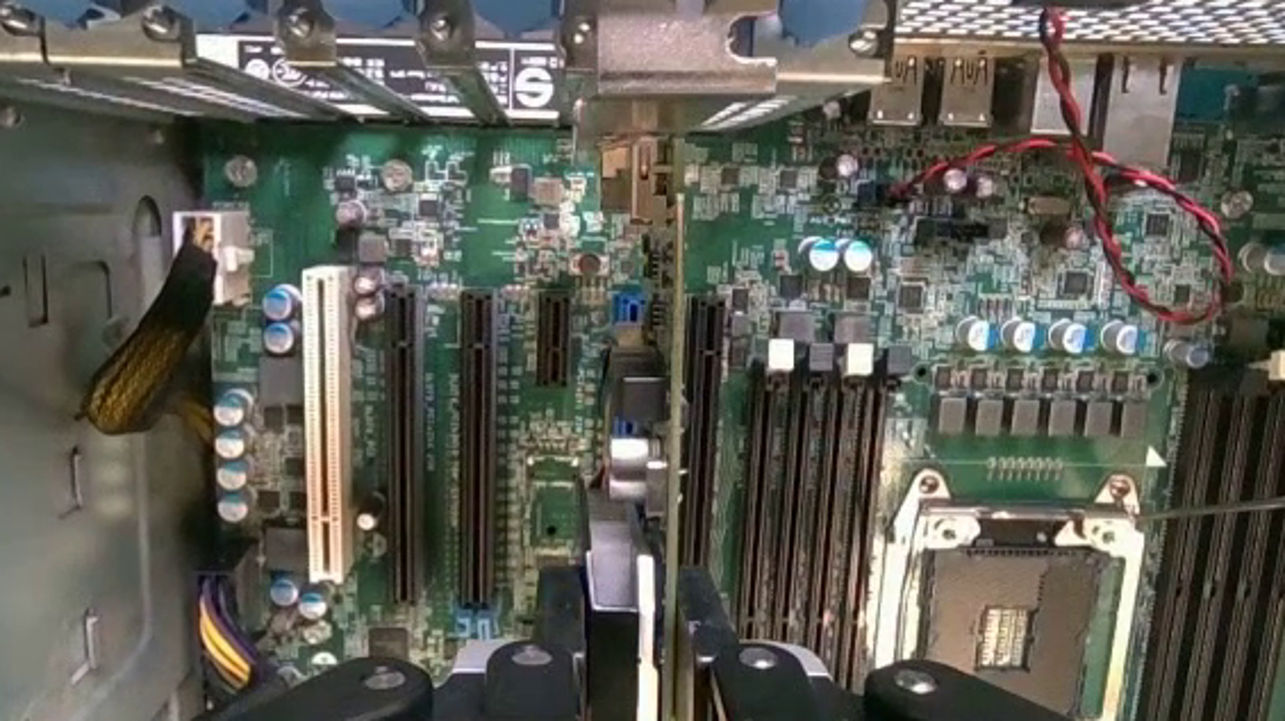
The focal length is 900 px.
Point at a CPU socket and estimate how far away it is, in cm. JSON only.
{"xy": [1010, 610], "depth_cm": 26.3}
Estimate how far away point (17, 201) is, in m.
0.17
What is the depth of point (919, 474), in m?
0.25
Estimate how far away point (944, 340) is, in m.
0.25
